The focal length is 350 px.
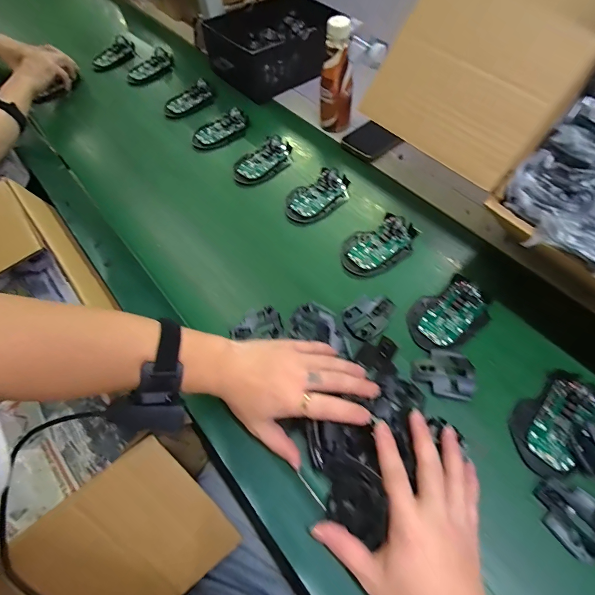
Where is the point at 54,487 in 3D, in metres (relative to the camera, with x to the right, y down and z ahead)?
(-0.274, 0.214, 0.395)

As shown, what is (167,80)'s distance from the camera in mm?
784

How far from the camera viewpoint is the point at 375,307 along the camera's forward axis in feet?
1.466

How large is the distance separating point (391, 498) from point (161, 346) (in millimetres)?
241

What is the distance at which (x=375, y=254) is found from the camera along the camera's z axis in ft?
1.604

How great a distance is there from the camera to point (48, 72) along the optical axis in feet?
2.202

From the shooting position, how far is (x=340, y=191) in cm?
56.0

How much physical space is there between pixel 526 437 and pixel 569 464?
4.0 centimetres

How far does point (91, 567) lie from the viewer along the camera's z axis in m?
0.340

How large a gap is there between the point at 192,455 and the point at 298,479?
0.213m

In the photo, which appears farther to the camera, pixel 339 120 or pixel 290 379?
pixel 339 120

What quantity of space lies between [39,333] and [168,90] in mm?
733

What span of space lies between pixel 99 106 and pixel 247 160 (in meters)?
0.387

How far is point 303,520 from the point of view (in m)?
0.343

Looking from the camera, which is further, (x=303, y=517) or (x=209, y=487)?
(x=209, y=487)

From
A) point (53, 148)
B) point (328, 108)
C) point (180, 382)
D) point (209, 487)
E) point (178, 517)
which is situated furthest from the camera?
point (53, 148)

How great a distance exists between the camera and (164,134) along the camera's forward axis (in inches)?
27.49

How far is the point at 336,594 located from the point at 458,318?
1.028 ft

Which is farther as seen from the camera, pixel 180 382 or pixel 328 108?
pixel 328 108

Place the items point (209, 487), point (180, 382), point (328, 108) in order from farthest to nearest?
point (328, 108)
point (209, 487)
point (180, 382)

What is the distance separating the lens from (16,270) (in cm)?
53.9

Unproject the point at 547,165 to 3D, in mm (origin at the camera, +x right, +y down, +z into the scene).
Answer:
(258, -137, 362)

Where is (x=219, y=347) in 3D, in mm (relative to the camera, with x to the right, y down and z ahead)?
(-79, 50, 350)
